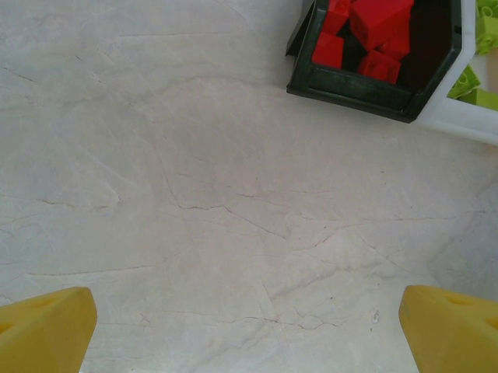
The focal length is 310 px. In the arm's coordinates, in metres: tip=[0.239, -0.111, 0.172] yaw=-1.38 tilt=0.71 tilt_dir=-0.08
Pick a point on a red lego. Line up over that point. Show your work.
Red lego: pixel (377, 19)
Where the gripper would land: (201, 275)
Offset right in the picture: about 0.137 m
Offset up in the picture: about 0.210 m
Picture right, in the arm's axes = (cos(yaw), sin(yaw)) = (cos(-1.38), sin(-1.38)) = (0.190, -0.982)
Picture up, in the arm's axes = (-sin(yaw), cos(yaw)) = (0.982, 0.190)
Move = offset right * picture right + offset up * picture up = 0.137 * (0.190, -0.982) + 0.210 * (0.982, 0.190) = (0.232, -0.095) m
Goal = tip + move = (0.239, -0.111) + (0.232, -0.095) = (0.471, -0.206) m
Length of the move = sqrt(0.232^2 + (-0.095)^2) = 0.251 m
Lined up already (within 0.02 m)? 0.251 >= 0.02, so no
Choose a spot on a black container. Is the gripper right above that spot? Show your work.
Black container: pixel (436, 19)
Where the gripper would land: (201, 275)
Offset right in the picture: about 0.184 m
Offset up in the picture: about 0.208 m
Picture right, in the arm's axes = (cos(yaw), sin(yaw)) = (cos(-1.38), sin(-1.38)) = (0.190, -0.982)
Picture up, in the arm's axes = (-sin(yaw), cos(yaw)) = (0.982, 0.190)
Move = offset right * picture right + offset up * picture up = 0.184 * (0.190, -0.982) + 0.208 * (0.982, 0.190) = (0.239, -0.141) m
Goal = tip + move = (0.239, -0.111) + (0.239, -0.141) = (0.478, -0.252) m
Length of the move = sqrt(0.239^2 + (-0.141)^2) = 0.277 m
Lined up (within 0.02 m)? 0.277 >= 0.02, so no
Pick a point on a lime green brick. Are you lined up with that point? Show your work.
Lime green brick: pixel (479, 97)
Where the gripper would land: (201, 275)
Offset right in the picture: about 0.251 m
Offset up in the picture: about 0.158 m
Picture right, in the arm's axes = (cos(yaw), sin(yaw)) = (cos(-1.38), sin(-1.38)) = (0.190, -0.982)
Picture up, in the arm's axes = (-sin(yaw), cos(yaw)) = (0.982, 0.190)
Move = offset right * picture right + offset up * picture up = 0.251 * (0.190, -0.982) + 0.158 * (0.982, 0.190) = (0.203, -0.216) m
Goal = tip + move = (0.239, -0.111) + (0.203, -0.216) = (0.442, -0.327) m
Length of the move = sqrt(0.203^2 + (-0.216)^2) = 0.296 m
Lined up (within 0.02 m)? 0.296 >= 0.02, so no
